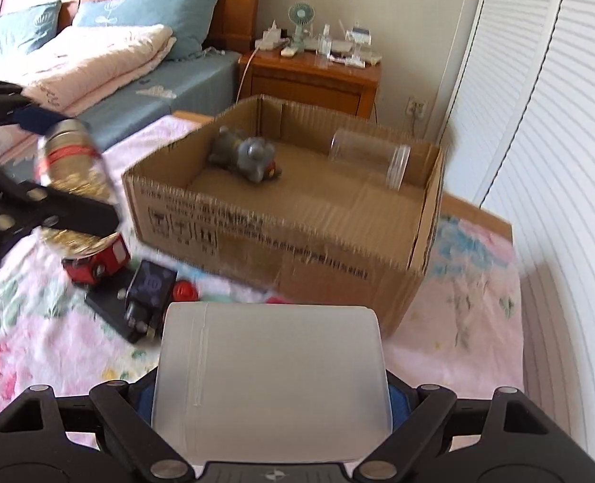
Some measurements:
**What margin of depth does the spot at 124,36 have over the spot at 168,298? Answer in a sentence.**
The distance from the camera to the spot at 124,36 minus the distance to the spot at 168,298 comes out to 0.711 metres.

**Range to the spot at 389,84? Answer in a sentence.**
Along the camera's viewing axis, the spot at 389,84 is 1.417 metres out.

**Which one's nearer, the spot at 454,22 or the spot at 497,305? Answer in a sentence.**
Looking at the spot at 454,22 and the spot at 497,305, what sits nearer the lens is the spot at 497,305.

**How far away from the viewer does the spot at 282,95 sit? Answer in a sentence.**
Measured from the camera, the spot at 282,95 is 1.164 metres away.

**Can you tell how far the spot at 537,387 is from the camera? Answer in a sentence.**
The estimated depth of the spot at 537,387 from the camera is 0.376 metres.

